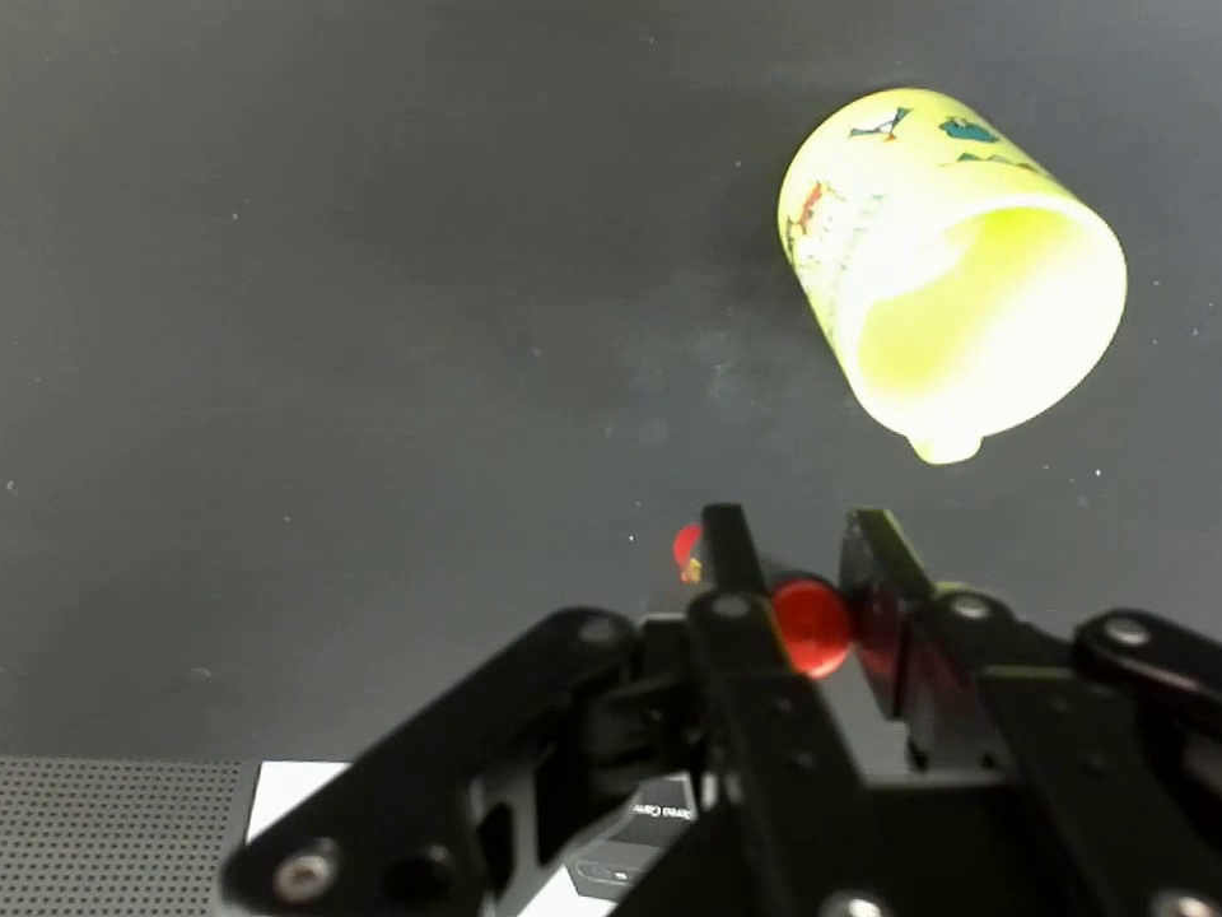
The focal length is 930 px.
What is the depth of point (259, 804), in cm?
97.0
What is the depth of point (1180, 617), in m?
0.56
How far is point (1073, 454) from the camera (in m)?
0.46
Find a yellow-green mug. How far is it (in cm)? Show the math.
Location: (960, 265)
Edges: (796, 154), (1070, 389)
Size in the image = sqrt((1070 - 796)^2 + (389 - 154)^2) = 361 px
True size: about 12.6 cm
Distance from the camera = focal length * true size / size in the image = 930 * 12.6 / 361 = 32.5 cm
